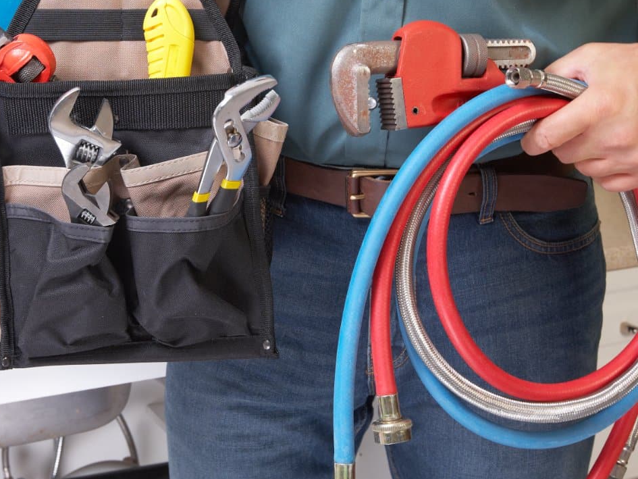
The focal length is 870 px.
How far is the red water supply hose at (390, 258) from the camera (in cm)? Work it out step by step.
Opposite edges: (479, 117), (377, 397)
Physical size across the line of sight ≈ 24.4 cm
Apparent size = √((479 - 377)² + (397 - 117)²) = 298 px
Depth = focal length · physical size / apparent size = 870 · 24.4 / 298 = 71.2 cm
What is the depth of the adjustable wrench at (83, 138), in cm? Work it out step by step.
Opposite edges: (77, 87), (77, 164)
Physical size across the line of sight ≈ 5.9 cm
Apparent size = 164 - 87 = 77 px
Depth = focal length · physical size / apparent size = 870 · 5.9 / 77 = 66.7 cm
